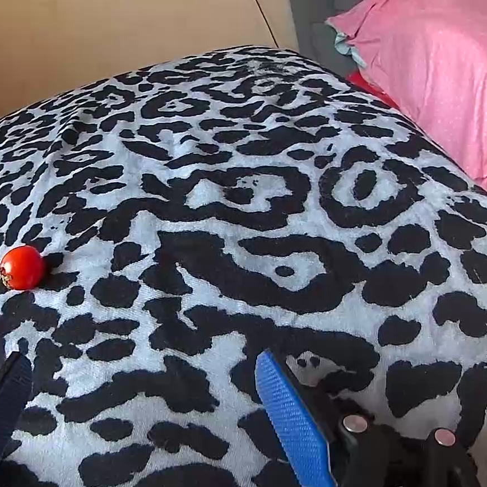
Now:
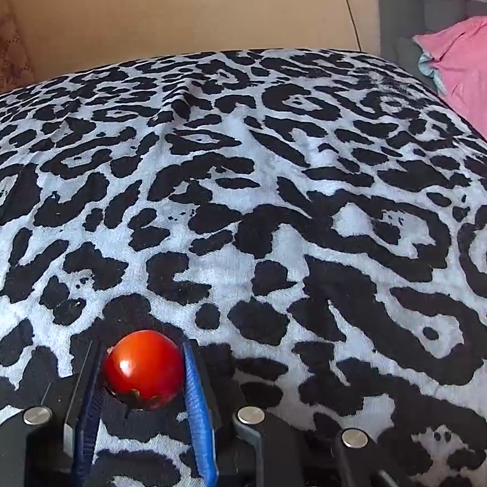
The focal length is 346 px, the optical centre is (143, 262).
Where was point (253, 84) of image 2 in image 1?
[136, 100]
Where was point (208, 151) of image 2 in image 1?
[86, 167]
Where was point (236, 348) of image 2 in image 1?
[97, 315]
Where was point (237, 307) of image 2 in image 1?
[98, 284]
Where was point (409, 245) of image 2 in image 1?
[263, 200]
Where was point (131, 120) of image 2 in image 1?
[31, 155]
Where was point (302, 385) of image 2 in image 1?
[152, 335]
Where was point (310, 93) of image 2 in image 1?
[186, 95]
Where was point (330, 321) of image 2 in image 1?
[178, 279]
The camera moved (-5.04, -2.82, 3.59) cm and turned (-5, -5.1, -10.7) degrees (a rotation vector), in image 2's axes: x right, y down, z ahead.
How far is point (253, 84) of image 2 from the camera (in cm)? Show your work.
Same point in image 1: (136, 100)
Lens distortion: too large to triangulate
Depth by eye ≈ 30.4 cm
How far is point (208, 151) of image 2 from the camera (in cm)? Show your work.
Same point in image 1: (86, 167)
Lens distortion: too large to triangulate
Depth by eye ≈ 22.8 cm
